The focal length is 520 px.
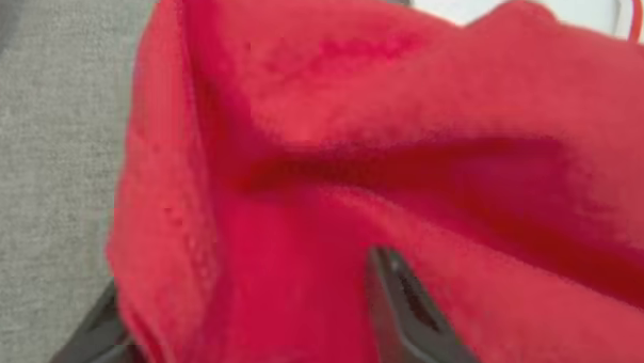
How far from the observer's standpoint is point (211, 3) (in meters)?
0.11

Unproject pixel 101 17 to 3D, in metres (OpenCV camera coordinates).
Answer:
(-0.075, -0.056, 0.174)

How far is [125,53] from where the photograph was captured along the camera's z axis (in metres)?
0.16

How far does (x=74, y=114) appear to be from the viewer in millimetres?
146

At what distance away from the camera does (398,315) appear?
0.09 metres

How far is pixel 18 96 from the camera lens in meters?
0.15

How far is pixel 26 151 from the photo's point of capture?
0.14 metres

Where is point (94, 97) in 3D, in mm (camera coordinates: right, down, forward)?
(-68, -25, 151)

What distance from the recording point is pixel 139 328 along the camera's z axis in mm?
77

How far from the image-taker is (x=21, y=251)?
118mm

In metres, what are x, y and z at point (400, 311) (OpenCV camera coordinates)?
(0.013, 0.022, 0.087)

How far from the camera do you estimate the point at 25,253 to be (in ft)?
0.39
